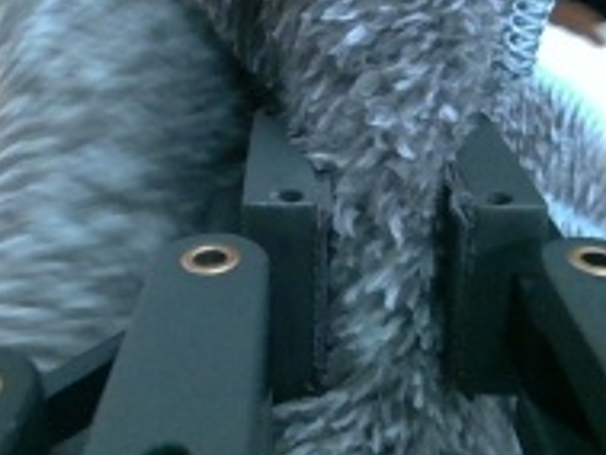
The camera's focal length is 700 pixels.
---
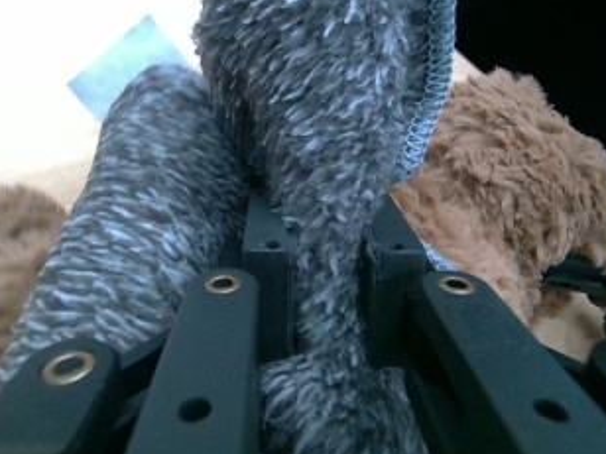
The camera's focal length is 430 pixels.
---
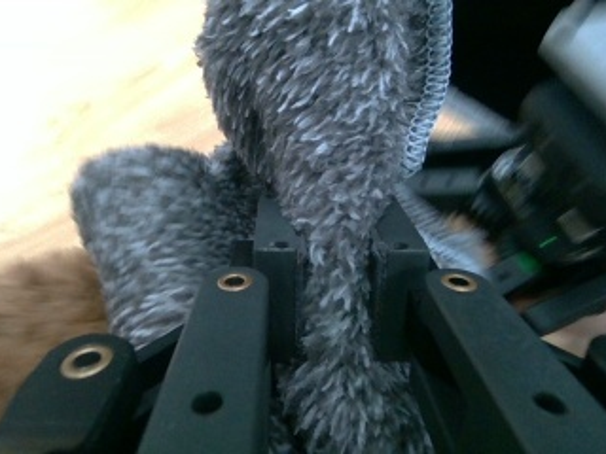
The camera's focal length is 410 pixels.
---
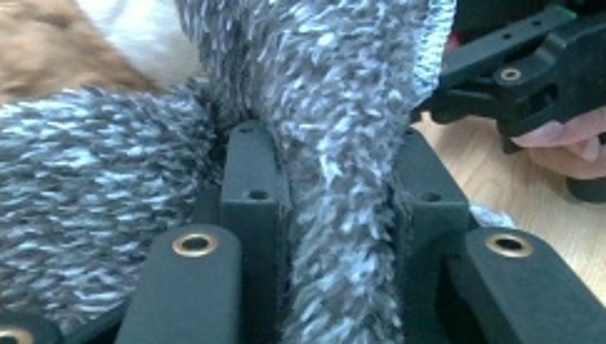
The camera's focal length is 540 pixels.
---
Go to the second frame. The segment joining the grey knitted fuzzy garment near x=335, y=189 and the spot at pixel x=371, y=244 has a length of 0.014 m.
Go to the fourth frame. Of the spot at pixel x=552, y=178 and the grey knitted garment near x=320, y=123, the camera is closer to the grey knitted garment near x=320, y=123.
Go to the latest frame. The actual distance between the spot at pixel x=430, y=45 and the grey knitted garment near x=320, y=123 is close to 0.040 m.
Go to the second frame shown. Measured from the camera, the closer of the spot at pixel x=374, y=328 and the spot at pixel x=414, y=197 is the spot at pixel x=374, y=328.
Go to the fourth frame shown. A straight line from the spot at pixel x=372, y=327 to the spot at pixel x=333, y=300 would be 0.008 m long.
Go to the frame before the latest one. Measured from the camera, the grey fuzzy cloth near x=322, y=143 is 0.091 m away.
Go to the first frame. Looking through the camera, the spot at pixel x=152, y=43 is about 0.116 m away.
